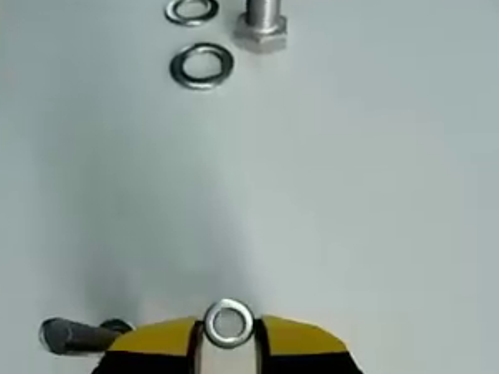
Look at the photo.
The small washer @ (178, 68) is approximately 3.5 cm in width.
